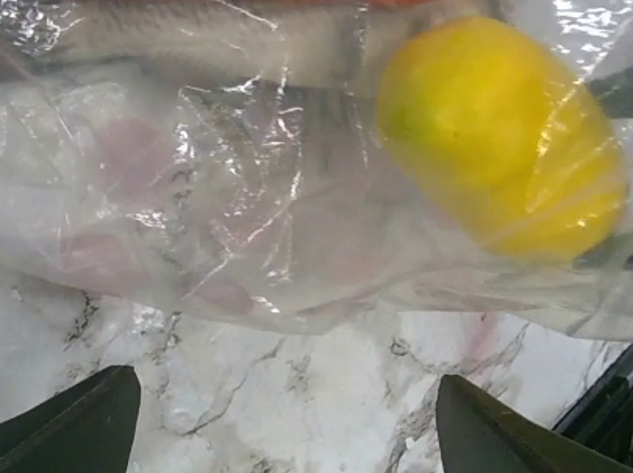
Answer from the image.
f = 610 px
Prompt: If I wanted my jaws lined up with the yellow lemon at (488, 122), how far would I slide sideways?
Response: right 5.5 cm

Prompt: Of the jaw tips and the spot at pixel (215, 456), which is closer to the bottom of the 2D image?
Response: the spot at pixel (215, 456)

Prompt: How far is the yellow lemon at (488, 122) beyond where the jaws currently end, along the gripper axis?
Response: 6.4 cm

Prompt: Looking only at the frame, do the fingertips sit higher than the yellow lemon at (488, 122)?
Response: no

